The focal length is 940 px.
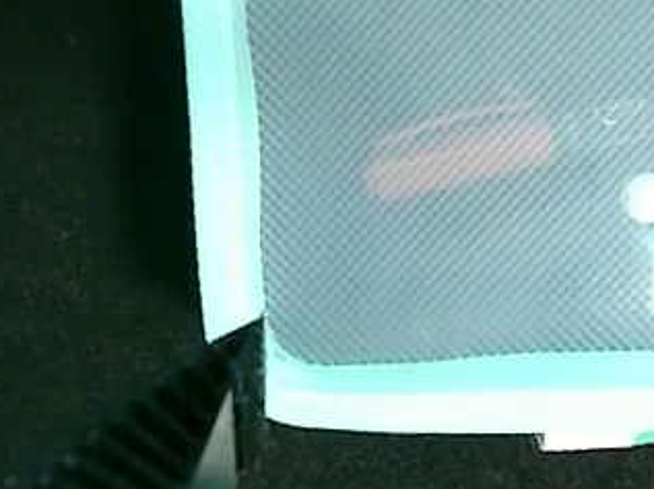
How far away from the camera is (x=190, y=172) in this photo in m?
0.202

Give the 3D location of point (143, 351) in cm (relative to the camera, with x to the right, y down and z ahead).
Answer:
(-4.3, 2.5, 22.2)

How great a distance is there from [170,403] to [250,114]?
0.091 m

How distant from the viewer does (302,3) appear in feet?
0.601

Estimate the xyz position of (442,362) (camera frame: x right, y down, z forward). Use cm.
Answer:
(2.7, 2.7, 21.8)

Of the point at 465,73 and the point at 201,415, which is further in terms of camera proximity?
the point at 465,73

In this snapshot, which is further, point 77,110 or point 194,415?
point 77,110

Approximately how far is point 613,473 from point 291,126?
0.120m

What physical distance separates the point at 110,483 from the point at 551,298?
0.439 ft

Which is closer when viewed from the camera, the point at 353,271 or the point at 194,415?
the point at 194,415

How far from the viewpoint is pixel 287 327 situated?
213 millimetres

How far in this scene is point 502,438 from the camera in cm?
23.1

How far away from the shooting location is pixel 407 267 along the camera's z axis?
0.207 m

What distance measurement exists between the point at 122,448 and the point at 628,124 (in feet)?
0.434

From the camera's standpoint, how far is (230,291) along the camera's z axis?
0.673 feet

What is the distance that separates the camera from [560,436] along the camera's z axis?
229mm

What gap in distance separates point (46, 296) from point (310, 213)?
0.064 m

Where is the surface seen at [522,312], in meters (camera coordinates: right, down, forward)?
(0.044, 0.015, 0.212)

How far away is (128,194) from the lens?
0.204 m

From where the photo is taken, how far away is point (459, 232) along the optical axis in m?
0.204

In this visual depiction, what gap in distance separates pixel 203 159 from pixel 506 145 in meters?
0.063
